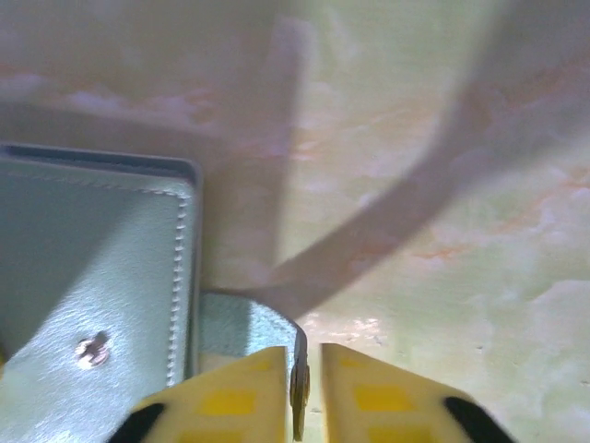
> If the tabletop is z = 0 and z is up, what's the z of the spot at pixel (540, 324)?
Its height is 0.0 in.
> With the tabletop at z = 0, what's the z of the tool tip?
The drop is 0.9 in.
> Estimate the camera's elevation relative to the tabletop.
The camera is at 4.1 in.
